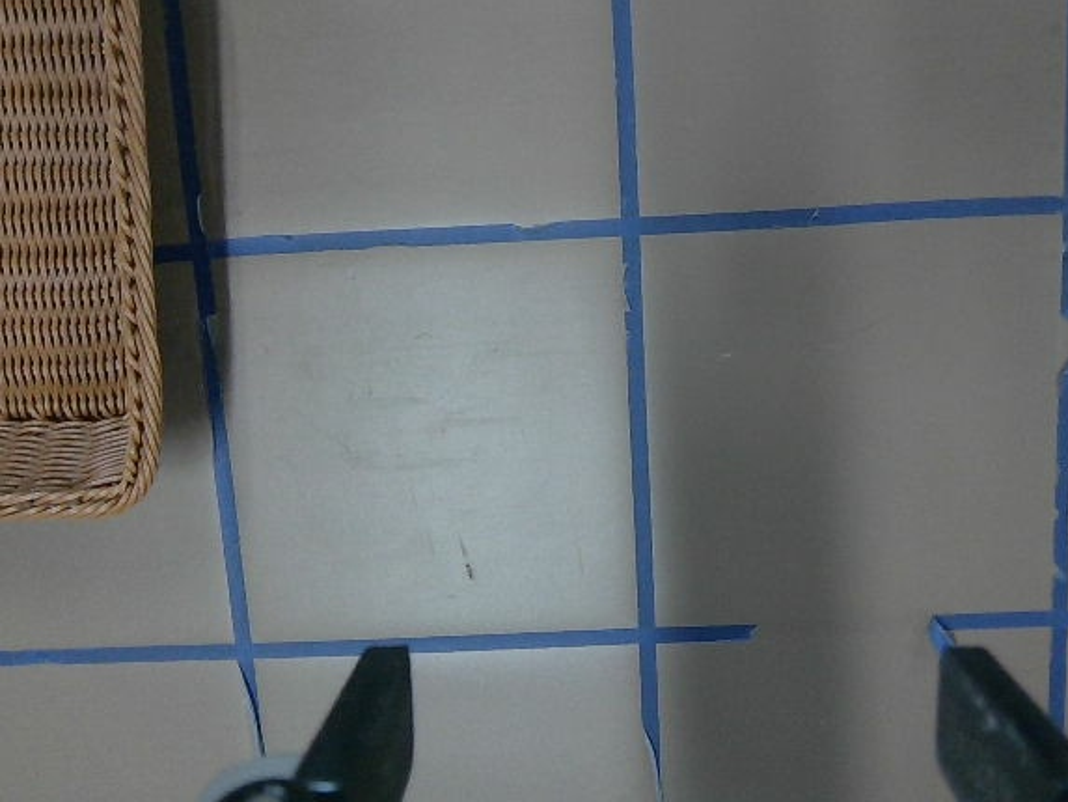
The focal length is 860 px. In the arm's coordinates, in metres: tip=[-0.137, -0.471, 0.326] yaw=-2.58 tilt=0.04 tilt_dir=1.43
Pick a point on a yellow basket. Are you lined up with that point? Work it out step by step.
Yellow basket: pixel (81, 368)
Going straight down, the gripper lands at: (637, 381)
Offset right in the picture ≈ -0.307 m
Offset up in the picture ≈ 0.011 m
Picture right, in the arm's axes = (cos(yaw), sin(yaw)) = (cos(-2.58), sin(-2.58)) = (-0.846, -0.533)
Picture up, in the arm's axes = (-sin(yaw), cos(yaw)) = (0.533, -0.846)
Move = offset right × picture right + offset up × picture up = -0.307 × (-0.846, -0.533) + 0.011 × (0.533, -0.846) = (0.266, 0.154) m
New position = tip + move = (-0.137, -0.471) + (0.266, 0.154) = (0.129, -0.317) m
Length of the move = √(0.266² + 0.154²) = 0.307 m
Lined up (within 0.02 m)? 0.307 ≥ 0.02, so no
